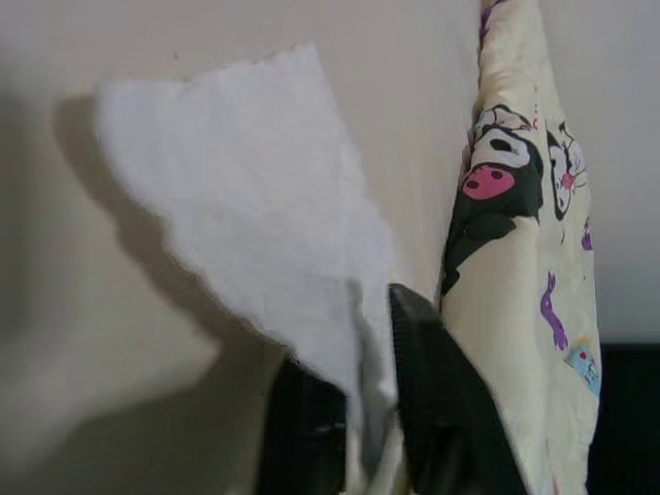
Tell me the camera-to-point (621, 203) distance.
881 millimeters
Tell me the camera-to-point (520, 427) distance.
182 millimeters
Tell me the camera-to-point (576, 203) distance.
807 millimeters
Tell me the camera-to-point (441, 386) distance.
72 millimeters
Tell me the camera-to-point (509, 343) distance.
213 millimeters
